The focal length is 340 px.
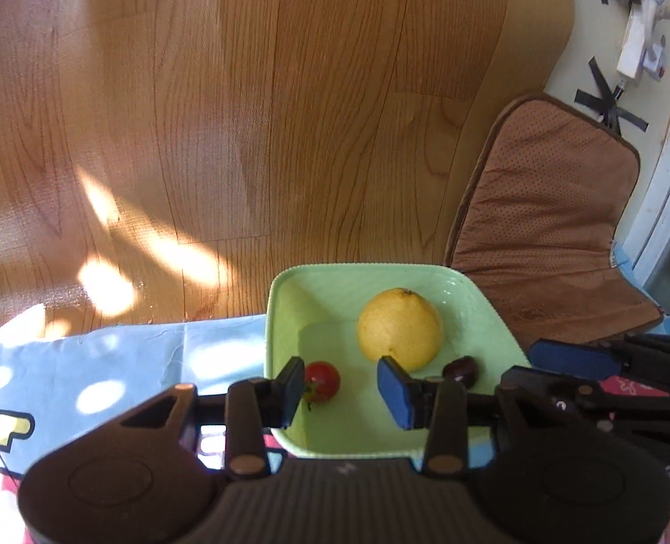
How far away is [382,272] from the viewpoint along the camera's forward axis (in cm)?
28.6

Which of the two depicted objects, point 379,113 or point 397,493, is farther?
point 379,113

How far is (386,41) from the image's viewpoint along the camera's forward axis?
20.3cm

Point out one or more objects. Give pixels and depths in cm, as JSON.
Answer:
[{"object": "blue cloth", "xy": [113, 360], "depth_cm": 22.5}, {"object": "cherry tomato", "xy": [322, 380], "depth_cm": 21.1}, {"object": "green dish", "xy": [289, 292], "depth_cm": 26.4}, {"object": "yellow citrus", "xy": [400, 328], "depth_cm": 22.1}, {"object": "dark fruit", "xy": [462, 370], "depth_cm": 22.4}]

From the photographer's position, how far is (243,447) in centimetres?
6.3

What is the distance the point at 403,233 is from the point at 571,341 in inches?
8.38

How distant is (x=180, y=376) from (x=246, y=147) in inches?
7.19

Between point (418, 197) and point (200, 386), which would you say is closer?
point (200, 386)

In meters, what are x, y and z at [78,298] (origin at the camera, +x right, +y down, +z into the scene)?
(-0.257, 0.023, 0.262)

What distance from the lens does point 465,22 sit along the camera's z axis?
195 millimetres

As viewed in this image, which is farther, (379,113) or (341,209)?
(341,209)

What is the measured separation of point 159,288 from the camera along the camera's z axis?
29.2cm

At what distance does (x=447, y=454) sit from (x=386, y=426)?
0.16 metres

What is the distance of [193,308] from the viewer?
289 millimetres

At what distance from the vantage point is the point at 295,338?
266 mm

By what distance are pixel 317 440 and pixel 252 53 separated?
0.26m

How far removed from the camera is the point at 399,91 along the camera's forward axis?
0.779 feet

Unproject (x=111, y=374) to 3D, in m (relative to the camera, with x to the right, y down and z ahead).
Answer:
(-0.179, 0.079, 0.214)
